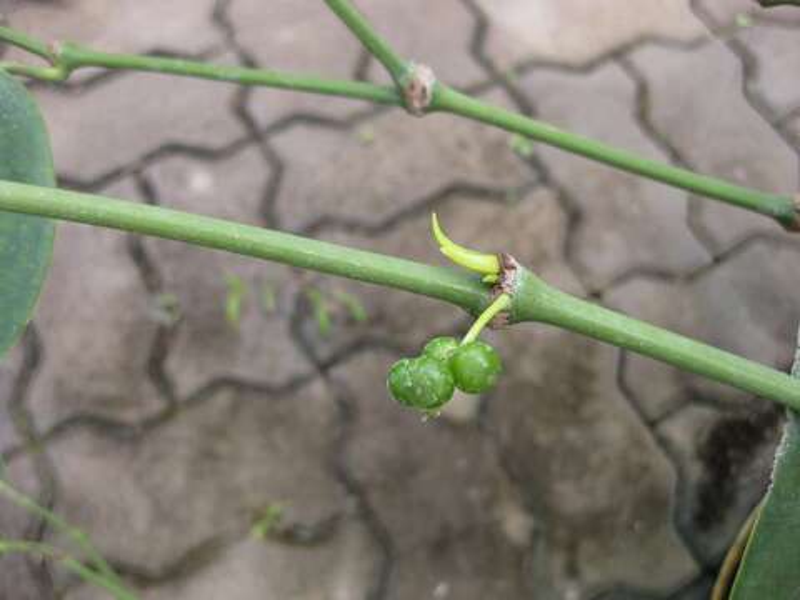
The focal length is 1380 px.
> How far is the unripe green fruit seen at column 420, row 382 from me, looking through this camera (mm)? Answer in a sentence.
The depth of the unripe green fruit seen at column 420, row 382 is 173 millimeters.
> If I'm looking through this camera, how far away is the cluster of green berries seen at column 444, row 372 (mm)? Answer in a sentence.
In camera coordinates, the cluster of green berries seen at column 444, row 372 has a depth of 174 millimeters.
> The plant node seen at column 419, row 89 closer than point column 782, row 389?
no
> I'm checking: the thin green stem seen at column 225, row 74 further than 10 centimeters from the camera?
yes
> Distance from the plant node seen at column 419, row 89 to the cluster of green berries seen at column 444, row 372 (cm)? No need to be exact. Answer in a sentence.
The estimated distance from the plant node seen at column 419, row 89 to the cluster of green berries seen at column 444, row 372 is 7 centimeters.
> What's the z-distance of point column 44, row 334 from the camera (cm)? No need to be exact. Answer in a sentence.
Along the camera's viewing axis, point column 44, row 334 is 37 centimeters out.
